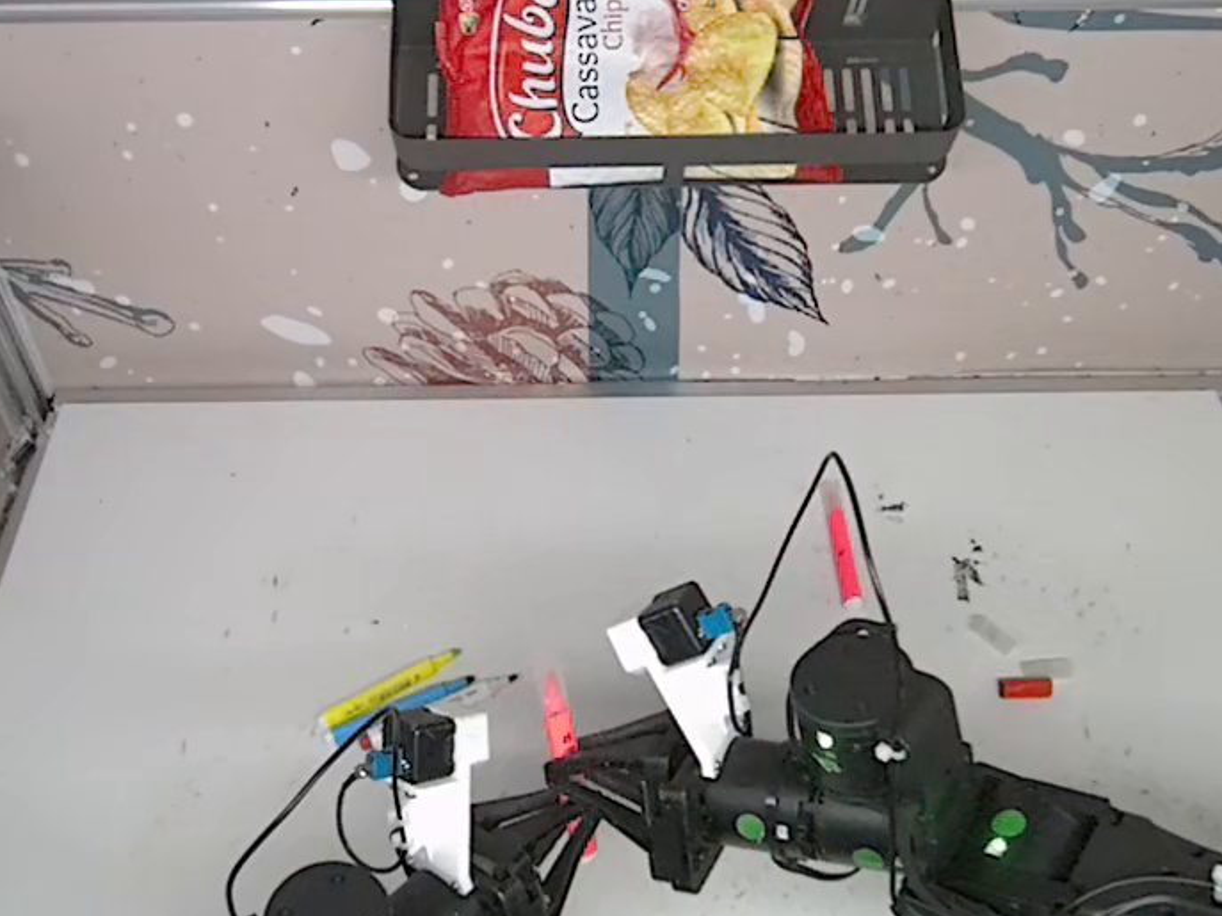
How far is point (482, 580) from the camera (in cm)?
109.3
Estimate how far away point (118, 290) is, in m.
1.192
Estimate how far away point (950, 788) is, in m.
0.599
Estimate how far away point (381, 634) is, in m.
1.061
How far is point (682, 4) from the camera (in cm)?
87.5
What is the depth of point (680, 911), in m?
0.914
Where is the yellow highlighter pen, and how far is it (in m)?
(417, 673), 1.024 m
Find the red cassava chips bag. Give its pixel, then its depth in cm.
(541, 31), 89.1 cm
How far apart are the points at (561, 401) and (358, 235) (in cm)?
26.3
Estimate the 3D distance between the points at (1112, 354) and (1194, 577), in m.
0.258
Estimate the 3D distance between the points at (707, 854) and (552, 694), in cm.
11.7
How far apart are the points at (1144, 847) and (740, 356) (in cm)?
75.0
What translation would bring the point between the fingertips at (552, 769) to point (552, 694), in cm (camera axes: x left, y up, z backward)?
-0.1, 4.6, 2.5
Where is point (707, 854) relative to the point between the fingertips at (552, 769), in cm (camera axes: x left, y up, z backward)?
-8.2, -3.3, 5.6
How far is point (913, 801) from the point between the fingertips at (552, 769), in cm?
22.2
